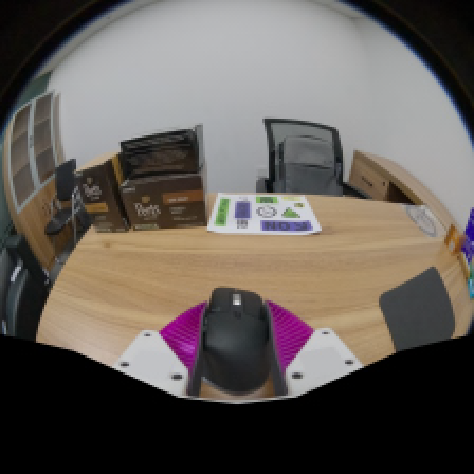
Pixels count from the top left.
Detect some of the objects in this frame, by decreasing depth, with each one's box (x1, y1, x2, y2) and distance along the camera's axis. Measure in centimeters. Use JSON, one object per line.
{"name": "black office chair", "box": [256, 118, 370, 199], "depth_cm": 70.9}
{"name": "white printed paper sheet", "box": [207, 193, 322, 235], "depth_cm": 35.4}
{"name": "brown cardboard box", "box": [121, 165, 207, 231], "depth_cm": 28.2}
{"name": "brown cardboard box", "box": [76, 152, 129, 233], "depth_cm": 23.9}

